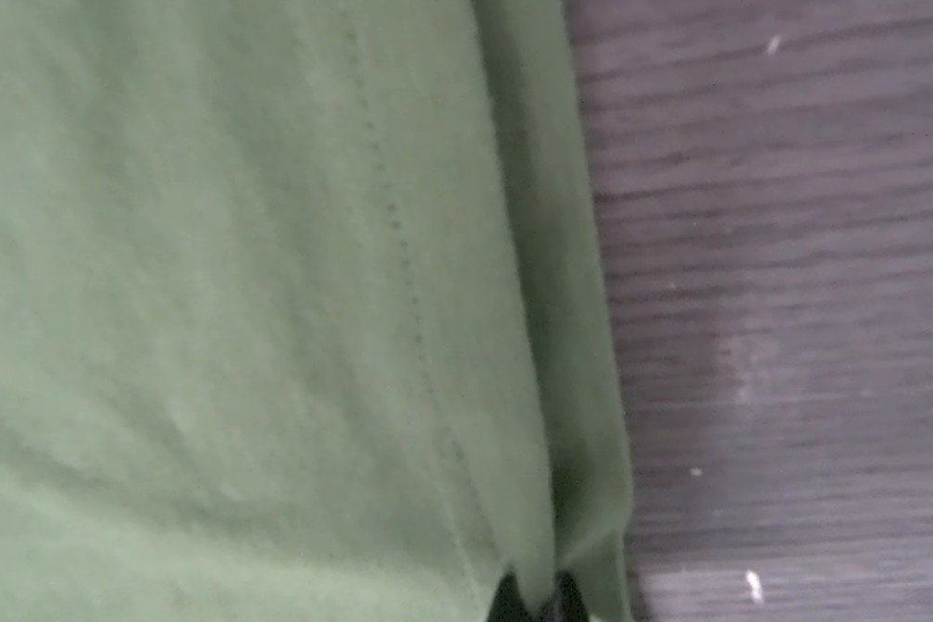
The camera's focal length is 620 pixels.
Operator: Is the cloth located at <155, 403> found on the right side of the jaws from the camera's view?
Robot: No.
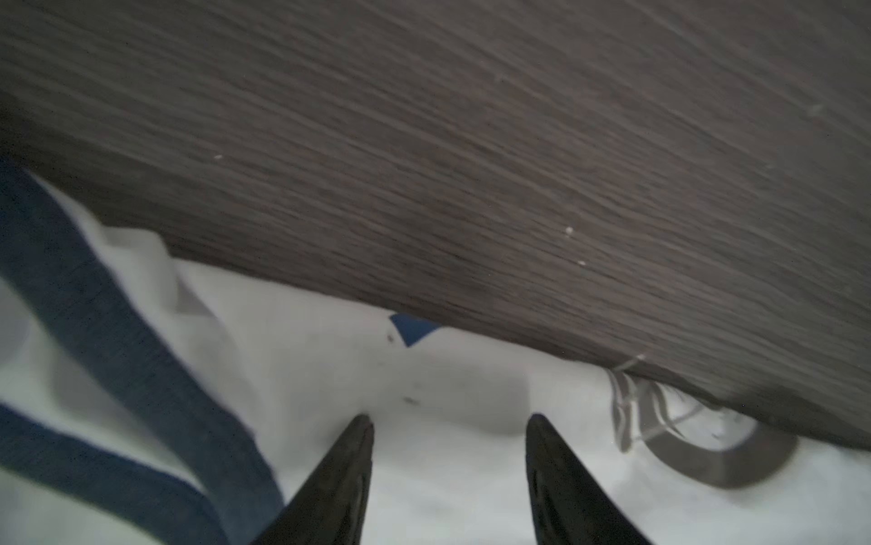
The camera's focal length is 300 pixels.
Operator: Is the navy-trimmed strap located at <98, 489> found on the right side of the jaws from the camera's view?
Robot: No.
